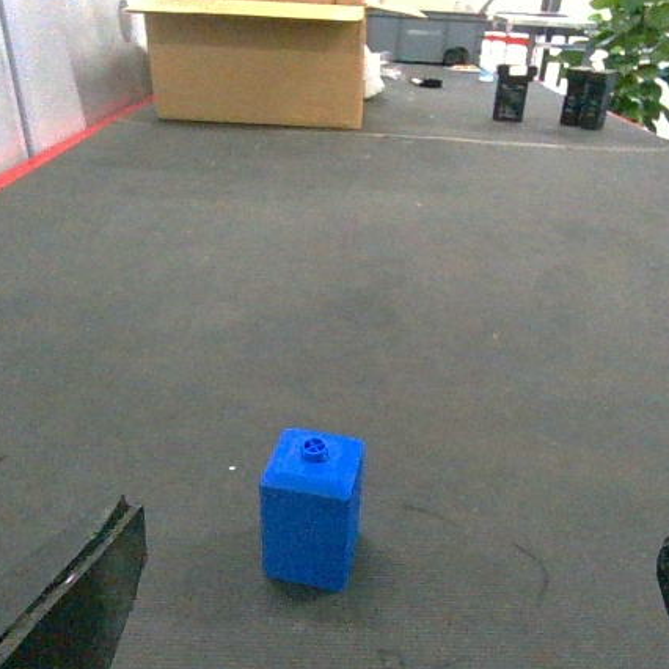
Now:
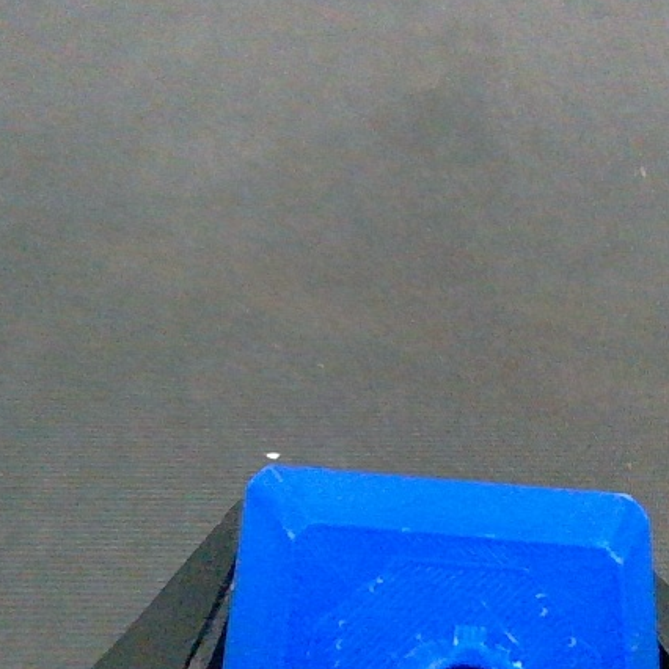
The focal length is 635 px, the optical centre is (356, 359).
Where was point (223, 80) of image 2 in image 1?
[219, 279]
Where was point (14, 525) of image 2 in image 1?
[50, 497]
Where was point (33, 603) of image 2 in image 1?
[58, 537]
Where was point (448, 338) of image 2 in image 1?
[355, 413]
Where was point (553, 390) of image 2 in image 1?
[422, 440]
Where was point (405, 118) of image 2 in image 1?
[340, 303]
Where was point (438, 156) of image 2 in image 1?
[360, 323]
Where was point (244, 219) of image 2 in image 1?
[225, 349]
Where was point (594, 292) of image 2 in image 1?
[455, 394]
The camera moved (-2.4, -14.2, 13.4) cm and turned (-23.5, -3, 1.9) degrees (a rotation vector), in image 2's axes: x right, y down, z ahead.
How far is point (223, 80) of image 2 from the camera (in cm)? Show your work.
Same point in image 1: (219, 279)
Lens distortion: small
Corrected for the turn = (219, 279) rotated by (23.5, 3, -1.9) degrees = (228, -10)
Shift in y = -10 - 80 = -90 px
Pixels from centre = -10 - 359 = -369 px
Depth = (focal length * move down - pixels from centre * move ahead) / shift = (635 * (-14.2) - (-369) * 13.4) / (-90) = (-9017 - (-4944.6)) / (-90) = -4072.4 / (-90) = 45.2 cm
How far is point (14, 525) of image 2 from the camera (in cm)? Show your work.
Same point in image 1: (50, 497)
Lens distortion: small
Corrected for the turn = (50, 497) rotated by (23.5, 3, -1.9) degrees = (92, 242)
Shift in y = 242 - 525 = -283 px
Pixels from centre = 242 - 359 = -117 px
Depth = (focal length * move down - pixels from centre * move ahead) / shift = (635 * (-14.2) - (-117) * 13.4) / (-283) = (-9017 - (-1567.8)) / (-283) = -7449.2 / (-283) = 26.3 cm
